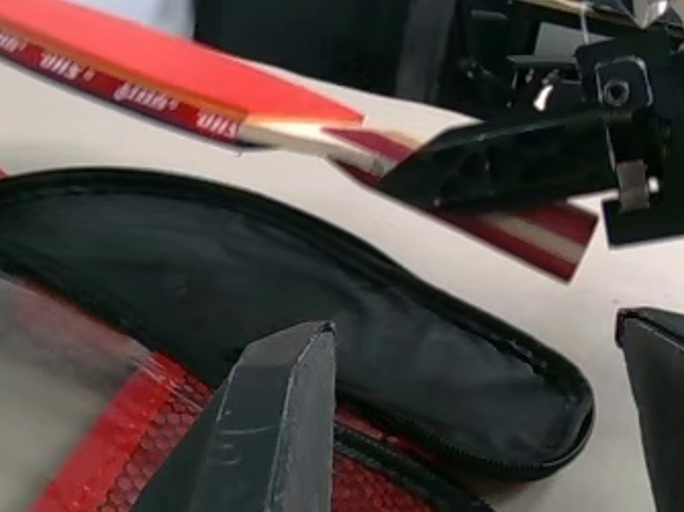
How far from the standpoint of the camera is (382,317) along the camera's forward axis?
13.21 inches

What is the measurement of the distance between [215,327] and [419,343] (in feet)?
0.261

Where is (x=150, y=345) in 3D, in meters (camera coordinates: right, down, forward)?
(-0.060, 0.029, 0.260)

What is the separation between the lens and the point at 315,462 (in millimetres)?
85

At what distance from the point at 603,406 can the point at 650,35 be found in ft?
0.499

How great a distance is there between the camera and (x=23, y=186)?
373 millimetres

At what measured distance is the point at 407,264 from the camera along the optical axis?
405mm

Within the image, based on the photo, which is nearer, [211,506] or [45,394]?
[211,506]

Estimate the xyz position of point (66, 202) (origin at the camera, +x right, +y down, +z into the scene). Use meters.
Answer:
(-0.126, -0.024, 0.379)

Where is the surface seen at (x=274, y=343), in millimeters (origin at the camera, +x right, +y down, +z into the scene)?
(-7, 10, 91)

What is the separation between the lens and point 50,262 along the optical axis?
265mm

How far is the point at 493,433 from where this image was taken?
0.866 ft

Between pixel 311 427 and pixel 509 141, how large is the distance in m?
0.168

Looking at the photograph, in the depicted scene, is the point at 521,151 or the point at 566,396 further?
the point at 566,396

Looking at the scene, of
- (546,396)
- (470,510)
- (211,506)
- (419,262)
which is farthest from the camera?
(419,262)

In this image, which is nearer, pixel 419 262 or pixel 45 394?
pixel 45 394

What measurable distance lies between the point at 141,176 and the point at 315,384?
0.343m

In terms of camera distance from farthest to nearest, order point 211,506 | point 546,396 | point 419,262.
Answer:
point 419,262, point 546,396, point 211,506

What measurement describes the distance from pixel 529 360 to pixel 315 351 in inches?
9.44

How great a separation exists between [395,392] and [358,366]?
0.80 inches

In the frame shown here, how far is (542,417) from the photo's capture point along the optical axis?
28.2 centimetres

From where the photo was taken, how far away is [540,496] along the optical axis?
0.254 metres

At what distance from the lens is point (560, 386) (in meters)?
0.306
